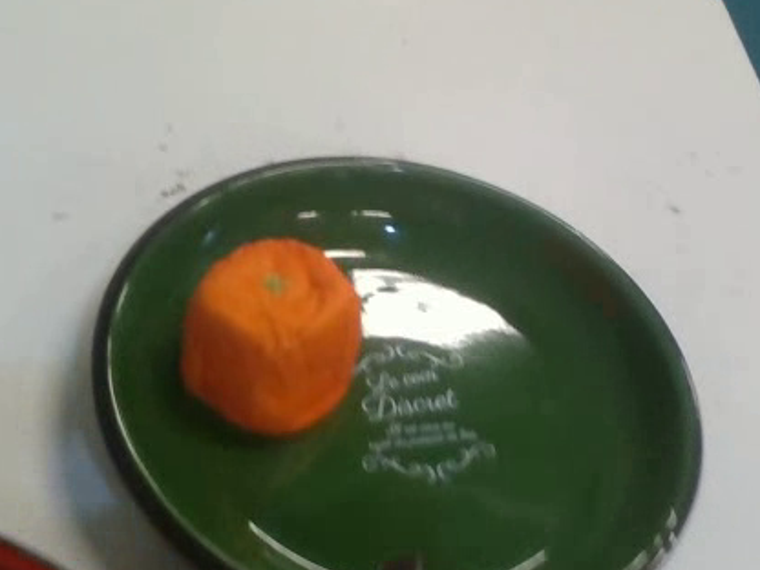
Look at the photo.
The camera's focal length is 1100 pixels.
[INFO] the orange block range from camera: 14.9 in.
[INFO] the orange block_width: 2.5 in.
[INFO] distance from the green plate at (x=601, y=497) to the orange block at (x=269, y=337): 5.7 in.
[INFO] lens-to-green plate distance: 16.8 in.
